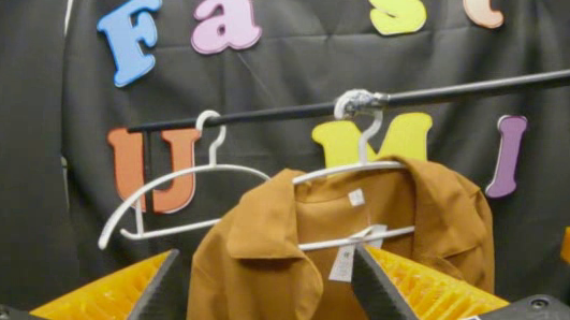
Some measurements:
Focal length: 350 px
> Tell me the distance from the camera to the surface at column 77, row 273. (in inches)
37 in
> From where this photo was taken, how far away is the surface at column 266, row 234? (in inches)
12 in
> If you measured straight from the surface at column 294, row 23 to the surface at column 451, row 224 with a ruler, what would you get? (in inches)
32 in
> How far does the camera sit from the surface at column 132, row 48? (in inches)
39 in
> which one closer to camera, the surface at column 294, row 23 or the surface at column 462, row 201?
the surface at column 462, row 201
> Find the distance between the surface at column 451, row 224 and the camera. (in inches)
14 in
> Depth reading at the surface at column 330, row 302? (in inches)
15 in
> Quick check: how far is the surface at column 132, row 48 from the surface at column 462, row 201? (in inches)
42 in
